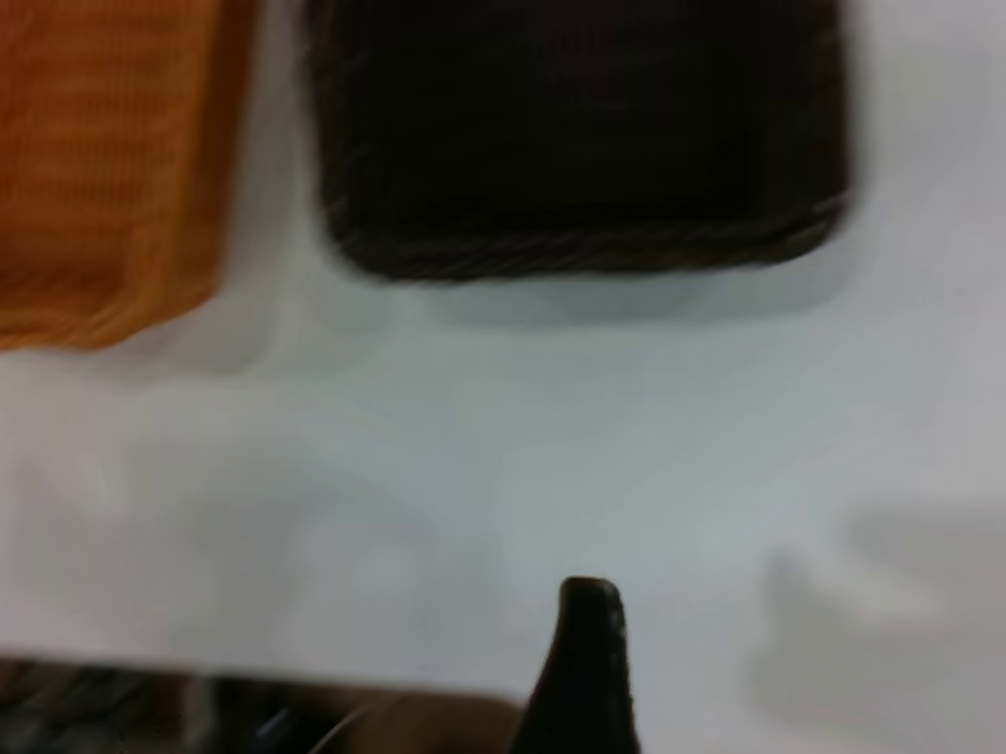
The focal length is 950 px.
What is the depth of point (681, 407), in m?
0.418
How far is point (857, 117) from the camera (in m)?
0.416
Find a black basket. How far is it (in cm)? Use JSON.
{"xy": [583, 140], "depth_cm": 43.8}
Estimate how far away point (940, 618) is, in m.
0.377
